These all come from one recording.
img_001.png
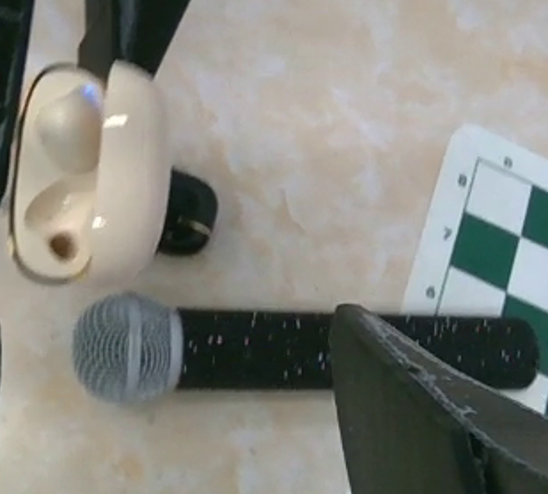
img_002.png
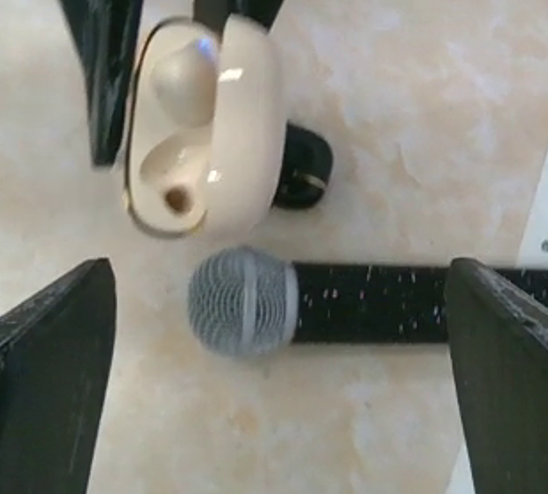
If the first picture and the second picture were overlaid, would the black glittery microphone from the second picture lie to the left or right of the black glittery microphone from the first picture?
Right.
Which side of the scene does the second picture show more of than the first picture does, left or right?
Left.
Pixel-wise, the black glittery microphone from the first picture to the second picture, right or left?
Right.
